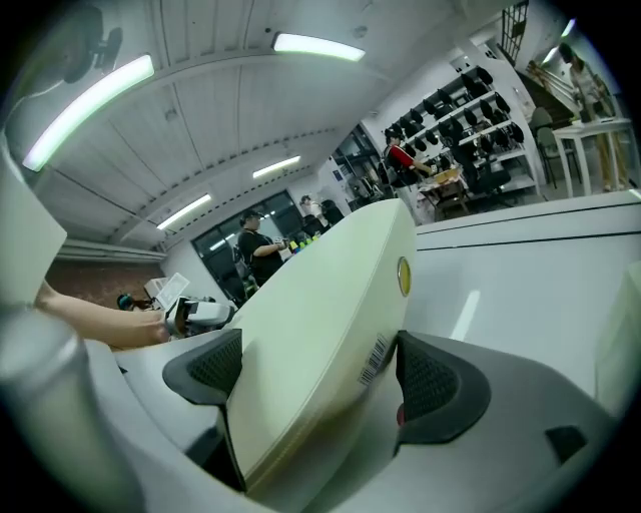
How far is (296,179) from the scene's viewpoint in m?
4.911

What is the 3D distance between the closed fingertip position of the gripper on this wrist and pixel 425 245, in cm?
26.9

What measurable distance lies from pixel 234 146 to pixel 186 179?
106.2 centimetres

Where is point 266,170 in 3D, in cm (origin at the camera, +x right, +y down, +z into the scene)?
(-109.4, -190.3, 295.9)

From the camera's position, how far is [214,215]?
4045 mm

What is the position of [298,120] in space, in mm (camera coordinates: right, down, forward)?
(-353, -2671, 2348)

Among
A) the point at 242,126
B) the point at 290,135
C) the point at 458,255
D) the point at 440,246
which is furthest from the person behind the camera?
the point at 290,135

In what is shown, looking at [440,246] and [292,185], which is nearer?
[440,246]

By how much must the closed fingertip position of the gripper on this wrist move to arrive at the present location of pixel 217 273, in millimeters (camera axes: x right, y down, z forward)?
(-3080, 411, 4123)

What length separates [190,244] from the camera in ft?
12.506

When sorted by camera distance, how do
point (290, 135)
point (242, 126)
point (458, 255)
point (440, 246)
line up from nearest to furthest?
point (458, 255) < point (440, 246) < point (242, 126) < point (290, 135)

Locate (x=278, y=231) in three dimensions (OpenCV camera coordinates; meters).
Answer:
(-1.276, -0.872, 4.942)

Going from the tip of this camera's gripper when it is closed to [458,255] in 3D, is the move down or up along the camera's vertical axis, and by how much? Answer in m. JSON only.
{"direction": "up", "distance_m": 0.056}

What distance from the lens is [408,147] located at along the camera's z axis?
2.009 m

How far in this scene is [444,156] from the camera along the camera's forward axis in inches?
64.96

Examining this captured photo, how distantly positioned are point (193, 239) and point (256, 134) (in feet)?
11.865

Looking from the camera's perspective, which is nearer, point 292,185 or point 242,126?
point 242,126

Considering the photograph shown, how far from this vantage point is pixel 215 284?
411.0 cm

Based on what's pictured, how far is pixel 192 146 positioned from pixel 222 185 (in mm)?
1578

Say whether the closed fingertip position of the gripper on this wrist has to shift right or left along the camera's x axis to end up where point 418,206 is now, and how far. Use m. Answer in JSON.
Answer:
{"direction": "right", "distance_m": 1.461}

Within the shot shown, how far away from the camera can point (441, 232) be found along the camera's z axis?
25.0 cm

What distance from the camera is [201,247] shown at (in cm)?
402.9

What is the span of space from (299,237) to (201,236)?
319.0 centimetres

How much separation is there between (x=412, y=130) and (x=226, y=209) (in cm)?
498.0

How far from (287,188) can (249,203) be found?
1.360m

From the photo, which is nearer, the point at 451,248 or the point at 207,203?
the point at 451,248

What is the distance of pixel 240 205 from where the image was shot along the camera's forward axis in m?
4.323
